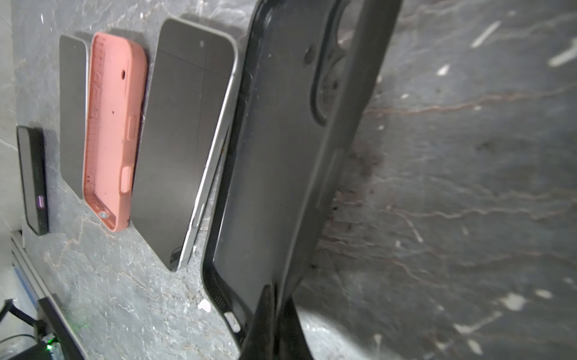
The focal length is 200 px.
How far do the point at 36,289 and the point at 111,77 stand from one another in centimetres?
41.7

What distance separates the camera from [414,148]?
0.249 ft

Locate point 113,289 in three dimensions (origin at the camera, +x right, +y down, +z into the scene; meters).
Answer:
(-0.170, 0.107, 0.212)

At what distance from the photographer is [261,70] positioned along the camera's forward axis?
10.3cm

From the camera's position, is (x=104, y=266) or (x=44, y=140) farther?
(x=44, y=140)

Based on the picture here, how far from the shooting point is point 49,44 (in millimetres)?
247

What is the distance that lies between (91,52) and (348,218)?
0.792ft

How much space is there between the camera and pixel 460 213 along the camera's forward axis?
7.1 centimetres

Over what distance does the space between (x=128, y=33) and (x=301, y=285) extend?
21.6 centimetres

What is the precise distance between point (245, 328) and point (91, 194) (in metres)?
0.211

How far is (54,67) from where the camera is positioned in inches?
9.64

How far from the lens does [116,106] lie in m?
0.174

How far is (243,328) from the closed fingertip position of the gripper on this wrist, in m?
0.038

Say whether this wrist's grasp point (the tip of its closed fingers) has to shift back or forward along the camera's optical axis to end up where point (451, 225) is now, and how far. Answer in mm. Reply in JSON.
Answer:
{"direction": "back", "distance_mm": 22}

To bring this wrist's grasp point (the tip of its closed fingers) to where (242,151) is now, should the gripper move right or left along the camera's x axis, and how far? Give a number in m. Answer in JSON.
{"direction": "left", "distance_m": 0.018}

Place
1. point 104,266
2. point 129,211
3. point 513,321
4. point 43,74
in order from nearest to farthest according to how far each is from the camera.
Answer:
point 513,321 → point 129,211 → point 104,266 → point 43,74

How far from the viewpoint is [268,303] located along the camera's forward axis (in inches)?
3.11

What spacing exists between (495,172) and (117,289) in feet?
0.967

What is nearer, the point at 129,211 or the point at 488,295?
the point at 488,295

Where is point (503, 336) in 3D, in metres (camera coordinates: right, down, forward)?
(0.077, 0.049, 0.068)

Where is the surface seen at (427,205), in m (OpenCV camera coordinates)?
(0.057, 0.009, 0.075)

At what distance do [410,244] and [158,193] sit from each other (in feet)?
0.517

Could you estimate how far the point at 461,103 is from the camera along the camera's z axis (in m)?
0.069

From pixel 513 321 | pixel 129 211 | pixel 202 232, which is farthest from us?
pixel 129 211

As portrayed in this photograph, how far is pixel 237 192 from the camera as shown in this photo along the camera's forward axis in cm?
11.8

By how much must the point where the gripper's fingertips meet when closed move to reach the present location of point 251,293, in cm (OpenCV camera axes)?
(-1.3, 0.9, 1.9)
